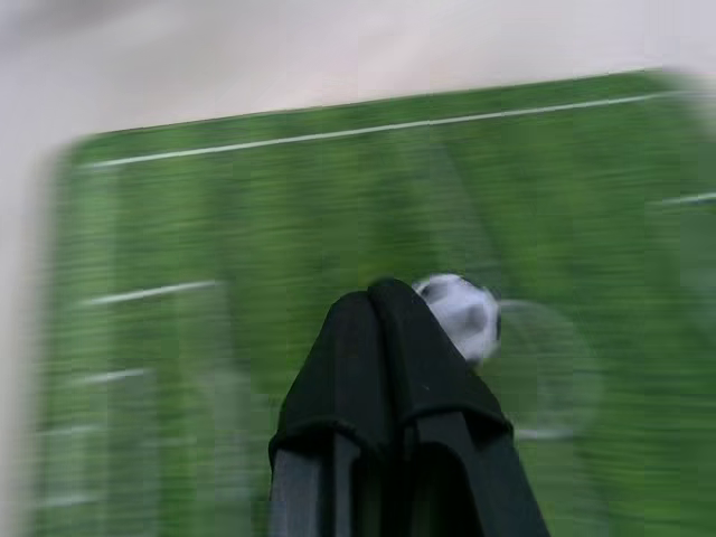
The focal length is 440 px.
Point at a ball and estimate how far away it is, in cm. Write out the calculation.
Location: (465, 310)
Opposite edges: (441, 274), (495, 350)
Apparent size = √((495 - 441)² + (350 - 274)²) = 93 px
True size ≈ 2.6 cm
Depth = focal length · true size / apparent size = 440 · 2.6 / 93 = 12.3 cm
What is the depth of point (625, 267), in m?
0.133
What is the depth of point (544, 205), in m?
0.143
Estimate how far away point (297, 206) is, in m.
0.140
